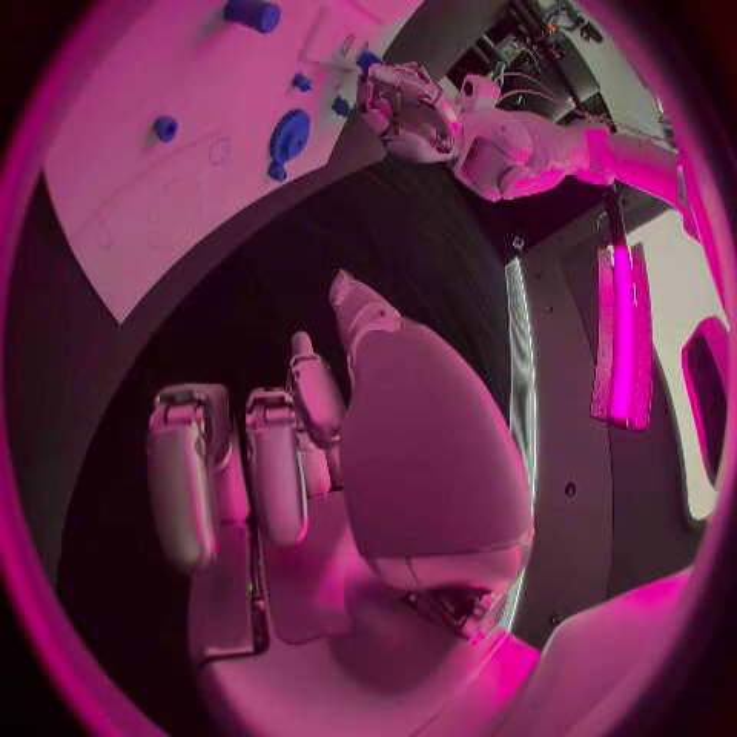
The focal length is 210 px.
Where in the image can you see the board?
(140, 201)

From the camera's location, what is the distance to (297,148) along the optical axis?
0.194m

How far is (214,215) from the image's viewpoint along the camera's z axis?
179 mm

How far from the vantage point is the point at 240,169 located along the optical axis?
16.5 centimetres

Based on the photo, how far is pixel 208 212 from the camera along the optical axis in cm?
16.6

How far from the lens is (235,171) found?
160 millimetres

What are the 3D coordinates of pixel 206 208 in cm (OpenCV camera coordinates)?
(-16.8, -13.8, 15.9)

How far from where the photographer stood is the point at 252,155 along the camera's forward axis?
165mm

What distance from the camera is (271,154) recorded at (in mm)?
185

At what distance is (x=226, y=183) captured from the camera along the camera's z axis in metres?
0.161
